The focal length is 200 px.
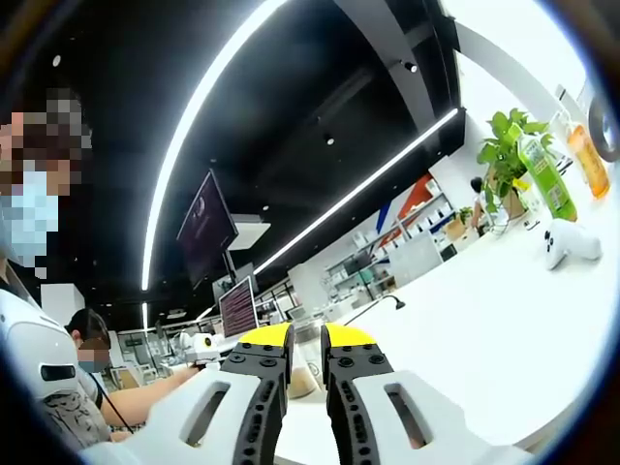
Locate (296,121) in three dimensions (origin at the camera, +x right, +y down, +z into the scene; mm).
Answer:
(-146, -1453, 2415)

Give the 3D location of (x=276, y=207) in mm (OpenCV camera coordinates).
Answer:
(-603, -460, 3881)

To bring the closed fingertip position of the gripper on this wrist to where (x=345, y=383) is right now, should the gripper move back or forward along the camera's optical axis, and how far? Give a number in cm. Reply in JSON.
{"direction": "back", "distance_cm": 6.9}

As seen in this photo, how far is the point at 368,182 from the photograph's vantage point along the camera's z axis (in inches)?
148.49

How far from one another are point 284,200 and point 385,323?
11.257ft

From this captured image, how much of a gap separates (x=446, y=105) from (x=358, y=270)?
394.8 cm

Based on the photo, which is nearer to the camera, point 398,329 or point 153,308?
point 398,329

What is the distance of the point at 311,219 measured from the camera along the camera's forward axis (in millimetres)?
4704

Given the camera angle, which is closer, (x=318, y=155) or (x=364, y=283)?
(x=318, y=155)

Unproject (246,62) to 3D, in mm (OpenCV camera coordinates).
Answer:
(-621, -1713, 1465)

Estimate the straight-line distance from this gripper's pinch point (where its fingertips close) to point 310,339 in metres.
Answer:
0.134

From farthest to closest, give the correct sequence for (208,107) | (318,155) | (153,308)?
(153,308)
(318,155)
(208,107)

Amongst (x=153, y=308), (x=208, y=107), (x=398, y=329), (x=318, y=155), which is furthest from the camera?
(x=153, y=308)

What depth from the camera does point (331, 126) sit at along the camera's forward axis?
8.814 feet

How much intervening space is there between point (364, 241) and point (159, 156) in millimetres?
5072

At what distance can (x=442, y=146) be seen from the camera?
4.082m

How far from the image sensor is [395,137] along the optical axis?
331.6 centimetres

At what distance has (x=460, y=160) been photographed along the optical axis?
3.953 m

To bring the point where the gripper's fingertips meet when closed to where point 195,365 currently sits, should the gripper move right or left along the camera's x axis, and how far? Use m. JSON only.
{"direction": "left", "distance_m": 0.253}

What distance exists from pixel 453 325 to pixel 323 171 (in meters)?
3.488

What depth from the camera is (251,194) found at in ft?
10.801

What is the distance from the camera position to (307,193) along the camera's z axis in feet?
12.694

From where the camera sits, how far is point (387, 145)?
3455mm

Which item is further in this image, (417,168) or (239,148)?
(417,168)

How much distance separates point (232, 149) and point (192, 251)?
6.195ft

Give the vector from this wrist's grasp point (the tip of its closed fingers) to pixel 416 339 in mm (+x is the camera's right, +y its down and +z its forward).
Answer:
(176, 131, 154)

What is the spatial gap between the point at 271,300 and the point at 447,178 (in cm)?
559.9
